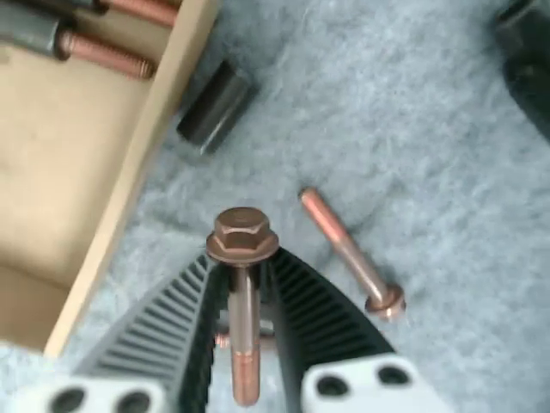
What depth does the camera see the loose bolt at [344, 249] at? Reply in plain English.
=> Somewhere near 18.4 cm.
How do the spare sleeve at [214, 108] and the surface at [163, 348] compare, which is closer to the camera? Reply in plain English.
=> The surface at [163, 348], it seems.
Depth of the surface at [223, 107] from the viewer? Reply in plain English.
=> The camera is 15.0 cm from the surface at [223, 107].
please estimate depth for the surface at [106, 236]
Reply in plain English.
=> 14.1 cm, roughly.
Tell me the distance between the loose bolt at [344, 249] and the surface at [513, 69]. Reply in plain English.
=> Roughly 10.1 cm in a straight line.
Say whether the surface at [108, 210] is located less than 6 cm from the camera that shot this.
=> No.
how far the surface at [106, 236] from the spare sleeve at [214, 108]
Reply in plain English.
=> Straight line: 6.2 cm.
